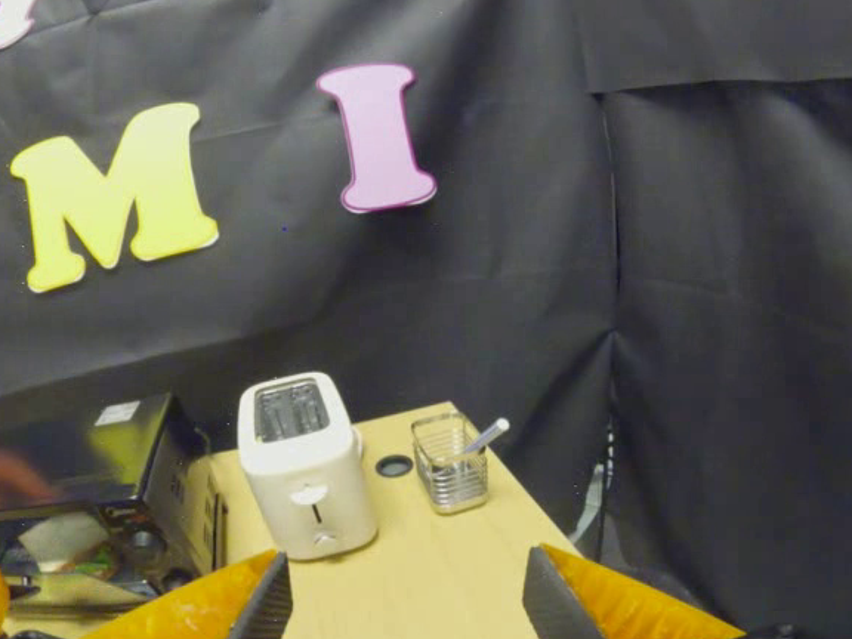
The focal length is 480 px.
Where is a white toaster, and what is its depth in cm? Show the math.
Location: (301, 441)
Opposite edges: (247, 480), (361, 454)
Apparent span = √((361 - 247)² + (480 - 454)²) = 117 px
Actual span ≈ 12.0 cm
Depth = focal length · actual span / apparent span = 480 · 12.0 / 117 = 49.2 cm
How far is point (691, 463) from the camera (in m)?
0.80
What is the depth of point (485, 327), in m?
0.90
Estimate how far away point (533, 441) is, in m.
1.03
